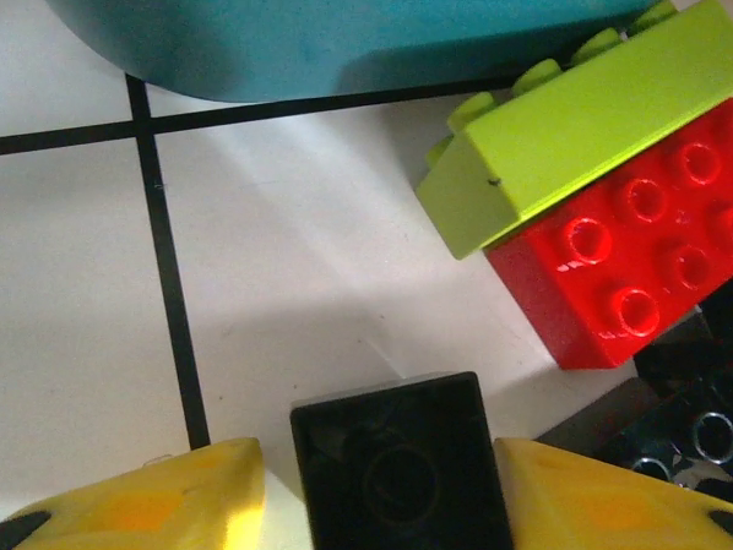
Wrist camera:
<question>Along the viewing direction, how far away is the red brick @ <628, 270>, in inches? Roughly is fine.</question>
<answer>4in</answer>
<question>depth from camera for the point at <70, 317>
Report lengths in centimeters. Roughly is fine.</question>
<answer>9cm</answer>
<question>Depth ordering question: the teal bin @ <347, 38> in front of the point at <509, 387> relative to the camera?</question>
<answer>yes</answer>
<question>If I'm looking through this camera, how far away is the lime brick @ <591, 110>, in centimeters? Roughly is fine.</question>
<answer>9cm</answer>
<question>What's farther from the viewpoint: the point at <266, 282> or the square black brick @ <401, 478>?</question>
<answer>the point at <266, 282></answer>
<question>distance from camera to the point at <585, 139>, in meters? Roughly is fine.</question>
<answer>0.08m</answer>
